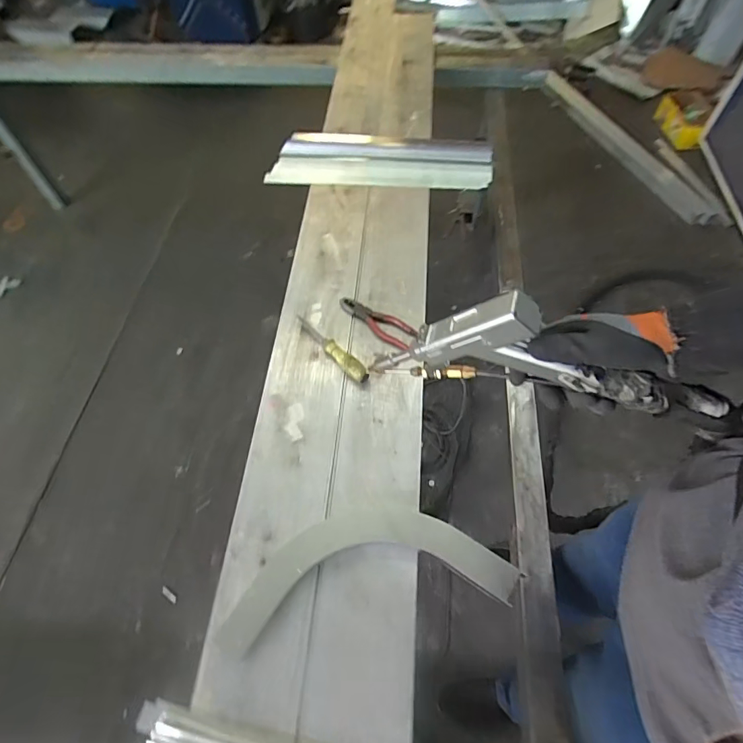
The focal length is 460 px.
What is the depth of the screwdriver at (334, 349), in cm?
90.0
